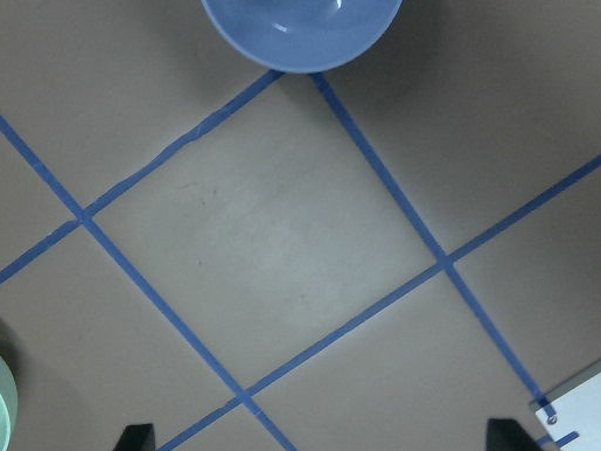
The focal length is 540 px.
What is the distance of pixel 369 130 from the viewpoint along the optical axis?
485 mm

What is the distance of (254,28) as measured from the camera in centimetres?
43.6

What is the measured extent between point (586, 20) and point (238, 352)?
0.429 metres

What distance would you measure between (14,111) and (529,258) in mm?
484

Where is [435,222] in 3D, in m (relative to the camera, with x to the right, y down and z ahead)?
(0.126, -0.003, 0.512)

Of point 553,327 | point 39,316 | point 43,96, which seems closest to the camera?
point 43,96

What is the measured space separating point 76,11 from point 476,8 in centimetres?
33.2

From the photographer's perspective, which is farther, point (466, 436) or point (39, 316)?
point (466, 436)

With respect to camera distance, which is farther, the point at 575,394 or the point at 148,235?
the point at 575,394

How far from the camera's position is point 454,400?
1.825 ft

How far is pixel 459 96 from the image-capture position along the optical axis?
0.484m

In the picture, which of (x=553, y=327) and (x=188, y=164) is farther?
(x=553, y=327)

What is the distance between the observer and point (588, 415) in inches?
21.64

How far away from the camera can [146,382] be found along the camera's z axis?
1.727 ft

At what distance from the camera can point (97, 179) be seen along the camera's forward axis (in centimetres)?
47.2

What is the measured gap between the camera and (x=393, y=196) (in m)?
0.502

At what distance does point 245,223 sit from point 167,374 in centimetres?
17.2

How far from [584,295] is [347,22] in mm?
345

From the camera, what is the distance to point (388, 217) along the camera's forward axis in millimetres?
507

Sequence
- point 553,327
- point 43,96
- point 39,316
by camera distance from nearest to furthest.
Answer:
point 43,96, point 39,316, point 553,327

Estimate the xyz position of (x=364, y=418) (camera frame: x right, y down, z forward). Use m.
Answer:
(0.066, 0.199, 0.555)

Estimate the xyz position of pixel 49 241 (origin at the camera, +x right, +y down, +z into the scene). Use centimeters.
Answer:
(-22.8, 1.4, 48.1)

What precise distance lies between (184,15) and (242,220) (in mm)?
179
